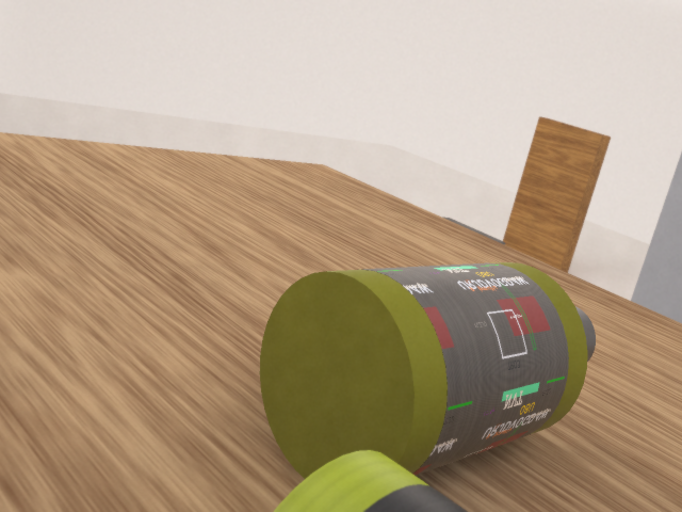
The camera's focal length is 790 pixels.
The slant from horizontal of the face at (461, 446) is 70°.
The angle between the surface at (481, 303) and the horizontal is 28°.
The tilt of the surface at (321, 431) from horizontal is 90°.
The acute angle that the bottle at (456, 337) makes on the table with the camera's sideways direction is 42°.
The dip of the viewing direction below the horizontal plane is 15°.
